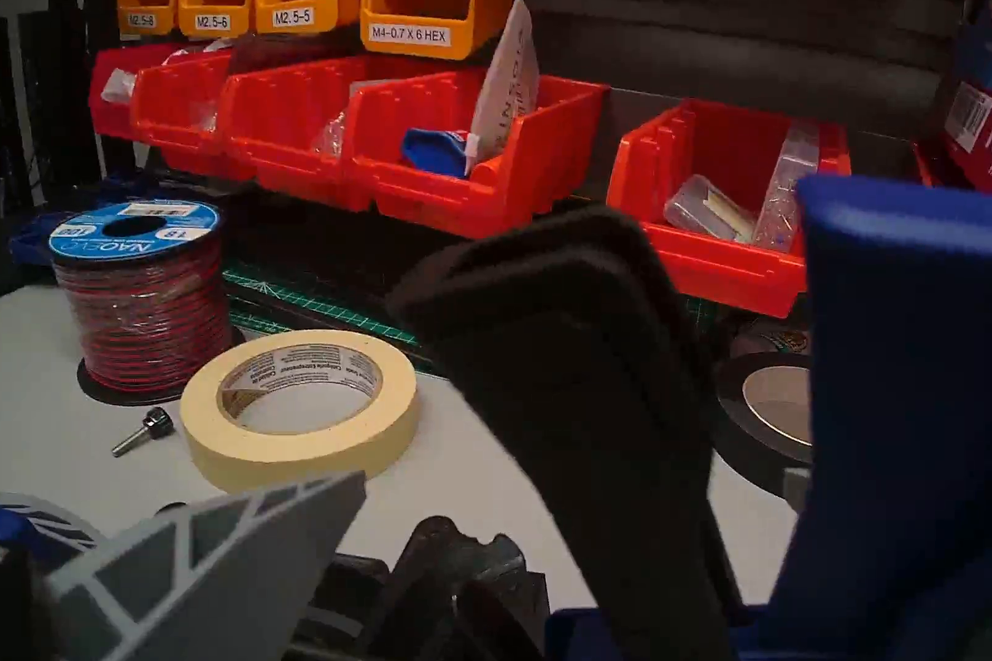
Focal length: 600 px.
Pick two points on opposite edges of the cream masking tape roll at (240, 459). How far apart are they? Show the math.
Physical size ≈ 11.1 cm
Edges: (181, 420), (417, 395)
Size in the image = √((417 − 181)² + (420 − 395)²) = 237 px
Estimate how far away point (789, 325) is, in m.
0.451
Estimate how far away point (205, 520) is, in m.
0.078
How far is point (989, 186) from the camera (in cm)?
21.0
